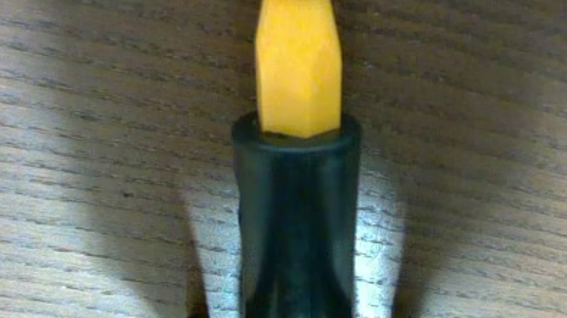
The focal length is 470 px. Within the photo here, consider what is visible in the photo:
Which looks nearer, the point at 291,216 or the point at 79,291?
the point at 291,216

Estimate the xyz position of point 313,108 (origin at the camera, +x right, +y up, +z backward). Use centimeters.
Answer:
(0.4, 0.7, -6.1)

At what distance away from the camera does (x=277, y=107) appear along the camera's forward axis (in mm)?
62

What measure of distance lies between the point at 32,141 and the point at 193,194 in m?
0.026

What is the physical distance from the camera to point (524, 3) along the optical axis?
0.214 ft

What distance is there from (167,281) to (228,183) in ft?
0.080

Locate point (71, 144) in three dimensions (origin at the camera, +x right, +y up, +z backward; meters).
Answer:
(-0.034, 0.002, -0.076)

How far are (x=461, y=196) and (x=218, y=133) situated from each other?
0.043m

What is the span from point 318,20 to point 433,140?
0.029 meters

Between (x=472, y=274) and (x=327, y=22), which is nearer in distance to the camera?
(x=327, y=22)

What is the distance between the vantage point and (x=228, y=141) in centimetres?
7.5

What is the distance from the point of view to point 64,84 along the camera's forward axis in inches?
2.81

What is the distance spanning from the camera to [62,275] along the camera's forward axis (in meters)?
0.087

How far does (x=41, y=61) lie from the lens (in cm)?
7.0

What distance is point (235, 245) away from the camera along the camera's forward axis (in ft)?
0.276

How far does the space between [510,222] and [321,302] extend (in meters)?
0.039

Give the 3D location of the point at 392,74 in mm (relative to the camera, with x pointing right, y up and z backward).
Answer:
(16, 13, -70)

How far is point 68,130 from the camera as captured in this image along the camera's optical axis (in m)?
0.075

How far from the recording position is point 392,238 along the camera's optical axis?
83 mm

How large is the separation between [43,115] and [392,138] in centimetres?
5.4
